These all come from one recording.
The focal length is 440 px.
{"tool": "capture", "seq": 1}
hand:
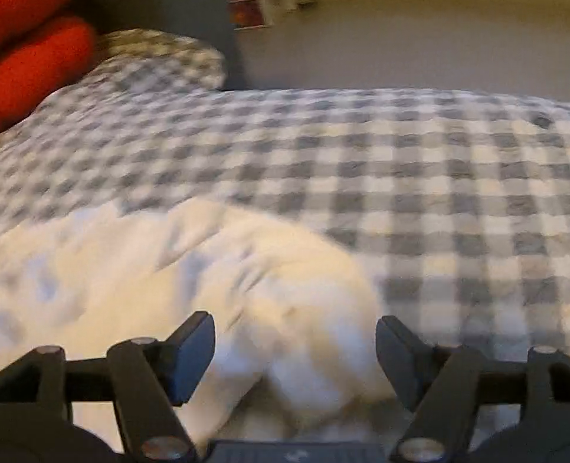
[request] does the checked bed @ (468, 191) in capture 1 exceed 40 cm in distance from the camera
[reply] no
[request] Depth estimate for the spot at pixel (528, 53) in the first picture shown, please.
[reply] 120.8 cm
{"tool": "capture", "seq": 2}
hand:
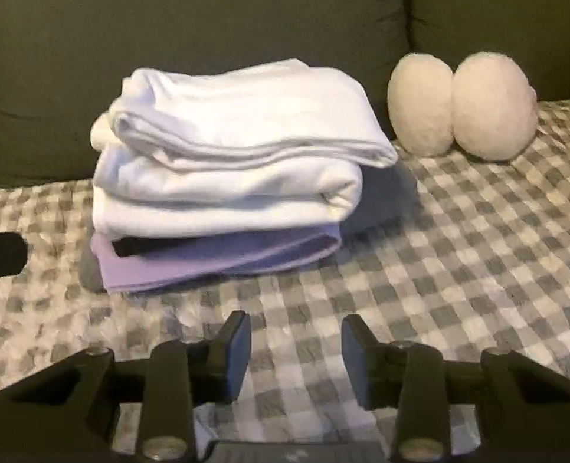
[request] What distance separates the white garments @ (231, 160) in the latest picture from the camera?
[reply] 25.6 cm
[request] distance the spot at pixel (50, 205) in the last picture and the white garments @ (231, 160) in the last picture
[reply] 29.0 cm
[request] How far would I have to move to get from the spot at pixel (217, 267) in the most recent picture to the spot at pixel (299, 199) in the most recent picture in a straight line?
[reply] 7.9 cm
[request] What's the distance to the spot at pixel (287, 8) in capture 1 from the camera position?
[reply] 186.8 cm
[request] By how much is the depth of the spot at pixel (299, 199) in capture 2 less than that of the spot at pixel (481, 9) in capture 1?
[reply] 127.6 cm
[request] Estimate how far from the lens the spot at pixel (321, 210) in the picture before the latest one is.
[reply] 25.3 cm
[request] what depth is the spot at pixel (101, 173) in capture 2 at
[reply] 24.4 cm
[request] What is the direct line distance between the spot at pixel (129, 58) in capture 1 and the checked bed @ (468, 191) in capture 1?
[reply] 54.9 cm
